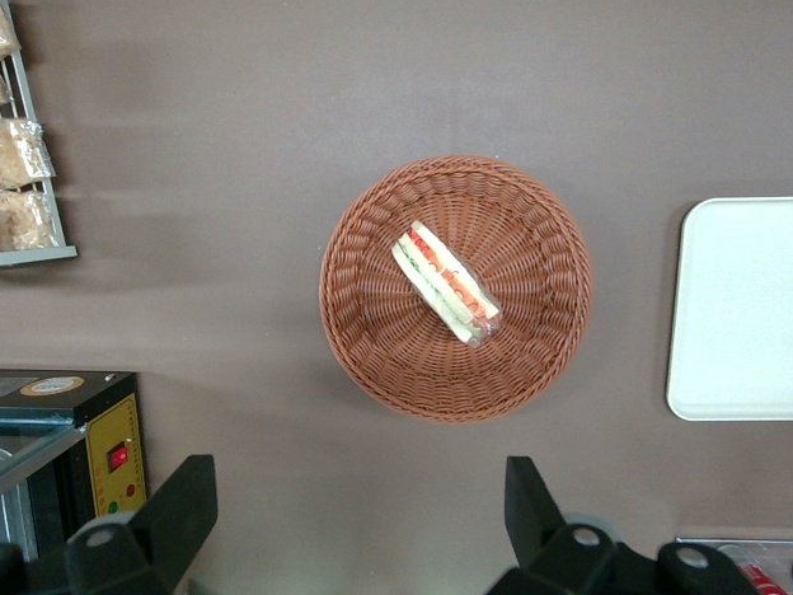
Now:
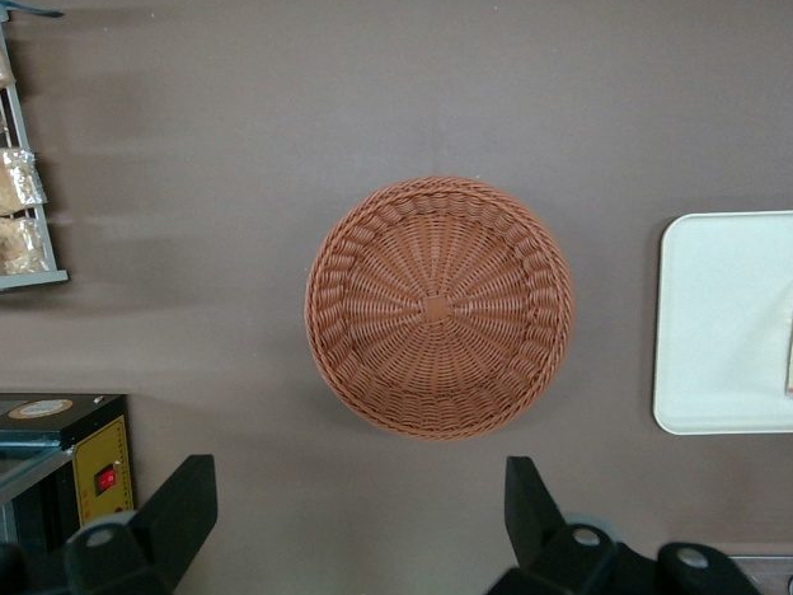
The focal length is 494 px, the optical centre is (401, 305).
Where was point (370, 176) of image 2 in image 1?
[387, 153]
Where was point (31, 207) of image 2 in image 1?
[39, 181]
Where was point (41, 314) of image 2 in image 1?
[50, 290]
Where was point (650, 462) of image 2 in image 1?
[661, 447]
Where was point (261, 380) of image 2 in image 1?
[273, 360]
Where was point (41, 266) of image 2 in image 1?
[50, 241]
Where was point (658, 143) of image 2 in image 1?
[684, 123]
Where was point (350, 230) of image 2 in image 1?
[366, 210]
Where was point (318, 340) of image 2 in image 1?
[332, 320]
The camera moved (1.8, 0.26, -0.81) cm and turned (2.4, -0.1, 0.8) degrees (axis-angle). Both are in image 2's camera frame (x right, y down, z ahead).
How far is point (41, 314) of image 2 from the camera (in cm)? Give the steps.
Match in image 1: (50, 290)
Lens distortion: small
Without the rotation = (50, 290) rotated by (-2.4, 0.1, -0.8) degrees = (51, 316)
Parallax in x = 51 - 41 = 10 px
Pixels from centre = 51 - 401 = -350 px
Depth = (focal length * move right - pixels from centre * move ahead) / parallax = (494 * 1.8 - (-350) * (-0.81)) / 10 = (889.2 - 283.5) / 10 = 605.7 / 10 = 60.6 cm
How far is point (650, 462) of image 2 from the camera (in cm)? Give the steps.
Match in image 1: (661, 447)
Lens distortion: small
Without the rotation = (661, 447) rotated by (-2.4, 0.1, -0.8) degrees = (668, 466)
Parallax in x = 668 - 650 = 18 px
Pixels from centre = 668 - 401 = 267 px
Depth = (focal length * move right - pixels from centre * move ahead) / parallax = (494 * 1.8 - 267 * (-0.81)) / 18 = (889.2 - (-216.27)) / 18 = 1105.47 / 18 = 61.4 cm
